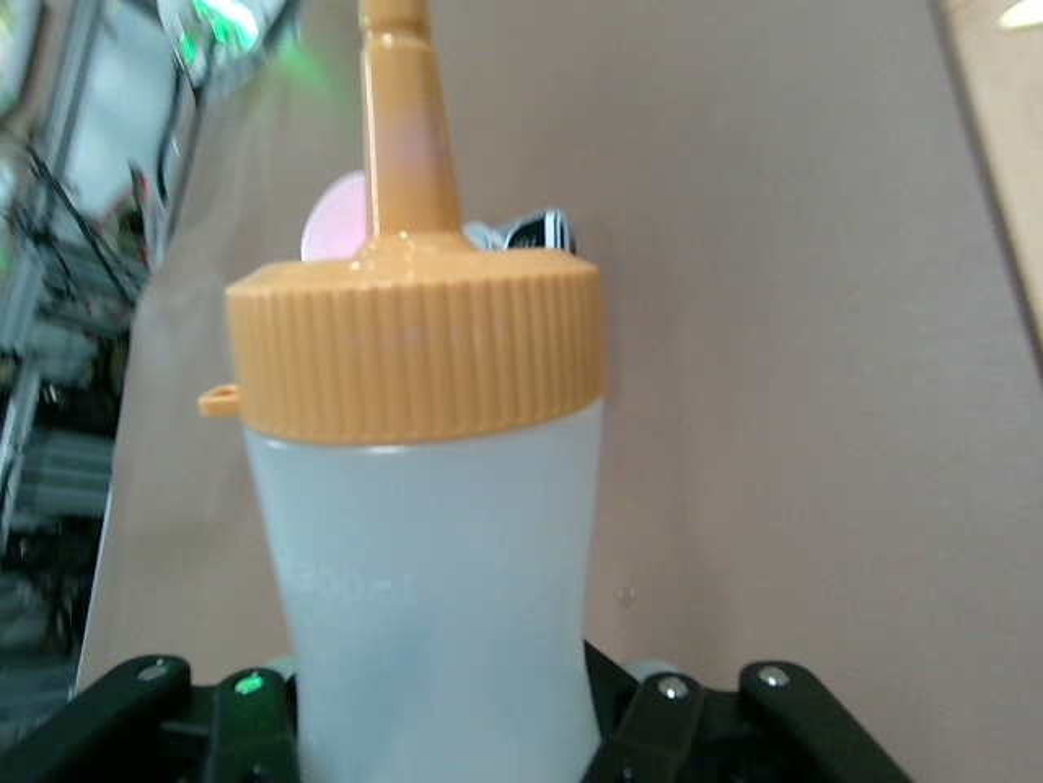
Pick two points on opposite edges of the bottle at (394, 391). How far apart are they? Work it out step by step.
Physical size: about 5.4 cm
Edge pixels: (211, 391), (602, 391)
Size in pixels = 602 - 211 = 391 px
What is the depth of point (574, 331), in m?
0.08
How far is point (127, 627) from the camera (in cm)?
66.1
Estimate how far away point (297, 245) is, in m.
0.66
